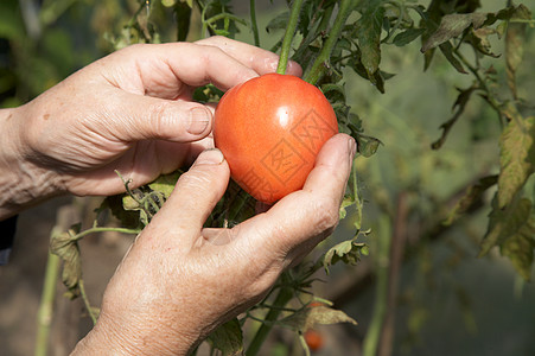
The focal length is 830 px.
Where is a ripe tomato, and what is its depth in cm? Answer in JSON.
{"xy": [273, 133], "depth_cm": 44.5}
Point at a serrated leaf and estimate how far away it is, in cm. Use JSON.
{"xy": [316, 318], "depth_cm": 51.5}
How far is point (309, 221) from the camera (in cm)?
45.1
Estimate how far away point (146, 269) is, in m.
0.454
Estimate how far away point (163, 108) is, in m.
0.489
